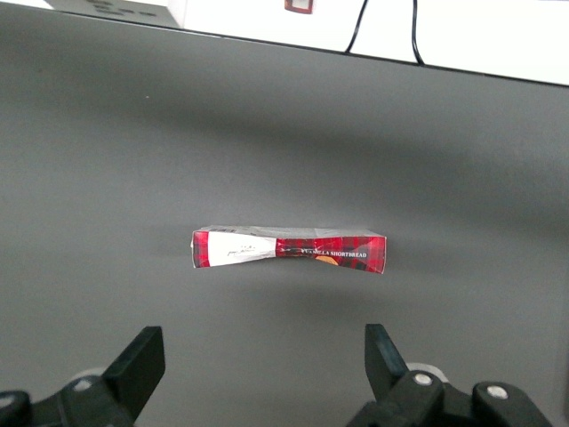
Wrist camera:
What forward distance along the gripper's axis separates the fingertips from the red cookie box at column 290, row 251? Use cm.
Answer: 20.8 centimeters
